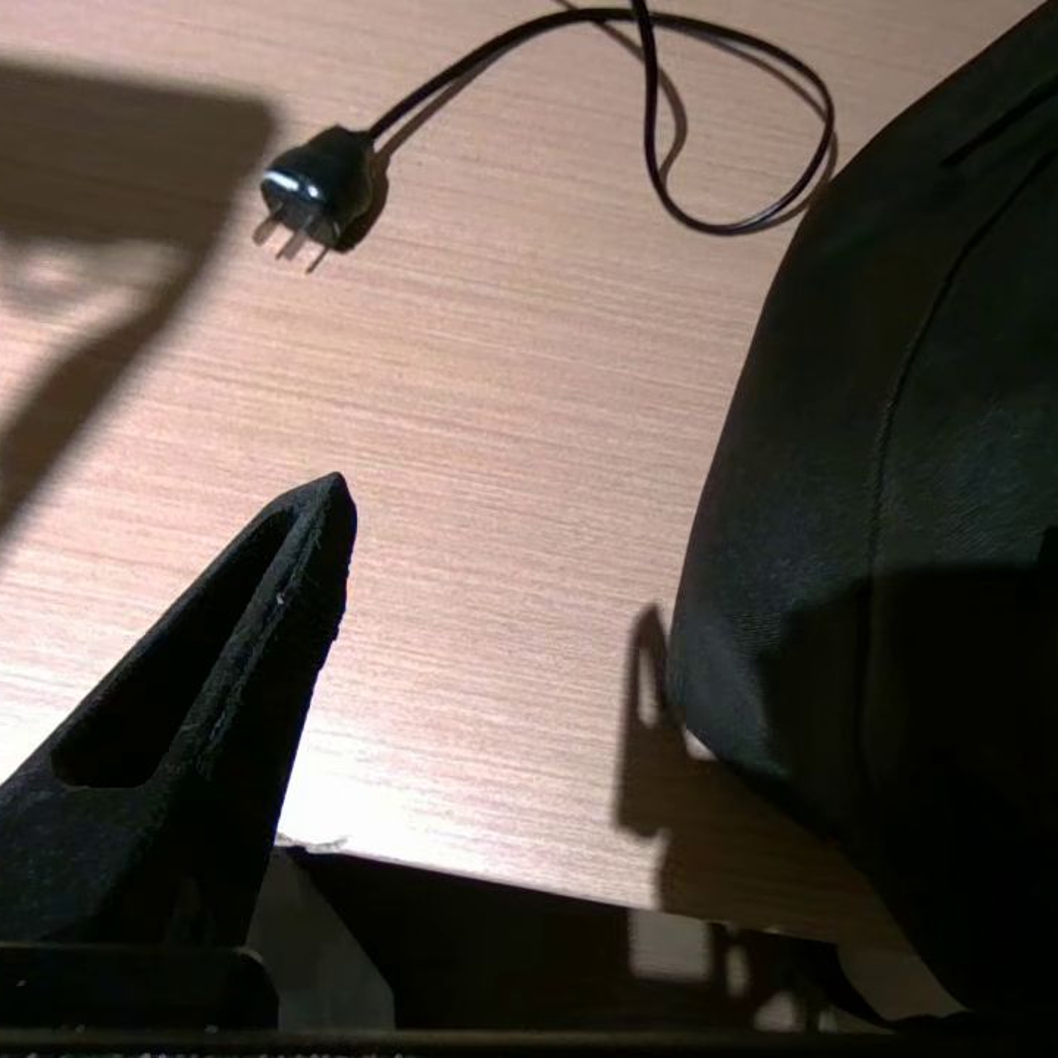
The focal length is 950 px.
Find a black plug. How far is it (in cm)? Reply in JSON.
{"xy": [316, 181], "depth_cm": 31.5}
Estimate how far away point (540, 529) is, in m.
0.304
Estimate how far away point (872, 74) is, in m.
0.385
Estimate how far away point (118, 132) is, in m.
0.340
